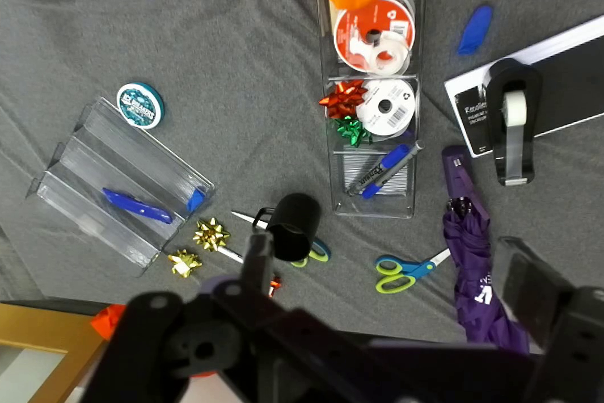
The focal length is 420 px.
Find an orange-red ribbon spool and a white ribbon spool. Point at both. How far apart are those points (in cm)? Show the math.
Orange-red ribbon spool: at (350, 34), depth: about 51.8 cm
White ribbon spool: at (395, 99), depth: about 58.3 cm
Offset across the image: about 9.5 cm
Depth offset = 58.3 - 51.8 = 6.5 cm
Distance = sqrt(offset across the image^2 + depth offset^2) = sqrt(9.5^2 + 6.5^2) = 11.5 cm
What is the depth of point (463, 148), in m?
0.617
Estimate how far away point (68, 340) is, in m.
1.961
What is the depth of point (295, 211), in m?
0.702
